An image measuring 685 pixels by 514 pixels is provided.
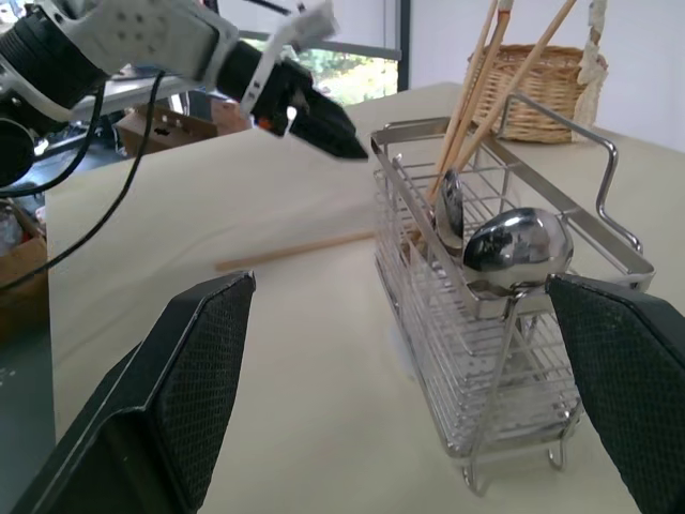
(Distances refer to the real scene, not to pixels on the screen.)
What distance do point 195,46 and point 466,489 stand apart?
355 millimetres

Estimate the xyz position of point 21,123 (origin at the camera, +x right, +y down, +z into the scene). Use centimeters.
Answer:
(-23.7, -10.0, 31.4)

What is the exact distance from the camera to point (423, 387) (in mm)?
292

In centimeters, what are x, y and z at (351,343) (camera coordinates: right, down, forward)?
(1.1, 6.8, 33.3)

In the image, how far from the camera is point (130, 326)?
1.189ft

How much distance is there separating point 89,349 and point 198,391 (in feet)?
1.097

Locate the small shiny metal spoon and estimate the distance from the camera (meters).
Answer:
[515,247], 0.162 meters

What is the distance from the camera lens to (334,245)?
0.438 meters

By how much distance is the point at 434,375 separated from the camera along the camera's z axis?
0.270 m

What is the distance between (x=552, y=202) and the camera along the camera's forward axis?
232 mm

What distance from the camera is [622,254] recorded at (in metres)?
0.188

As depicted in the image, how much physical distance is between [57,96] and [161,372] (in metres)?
0.341

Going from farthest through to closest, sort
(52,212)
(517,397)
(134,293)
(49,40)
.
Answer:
1. (52,212)
2. (134,293)
3. (49,40)
4. (517,397)

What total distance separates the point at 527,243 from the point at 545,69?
519mm

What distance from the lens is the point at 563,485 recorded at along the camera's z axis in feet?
0.774

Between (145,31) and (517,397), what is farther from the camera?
(145,31)

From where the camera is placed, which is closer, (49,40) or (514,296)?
(514,296)

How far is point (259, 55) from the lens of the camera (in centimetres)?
33.7
